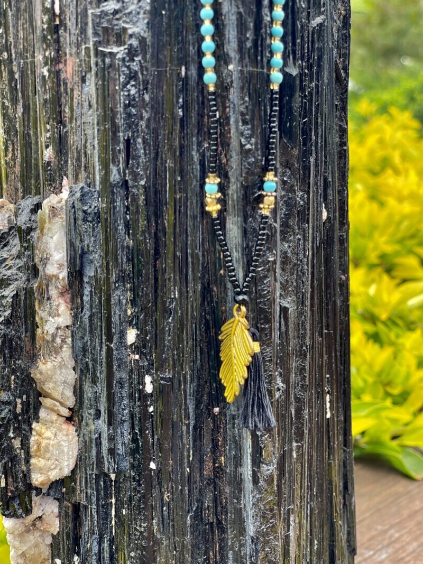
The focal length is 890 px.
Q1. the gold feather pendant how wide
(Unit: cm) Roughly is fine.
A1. 1 cm

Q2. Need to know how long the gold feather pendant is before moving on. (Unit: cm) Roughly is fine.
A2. 3 cm

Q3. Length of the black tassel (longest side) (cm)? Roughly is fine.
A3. 3 cm

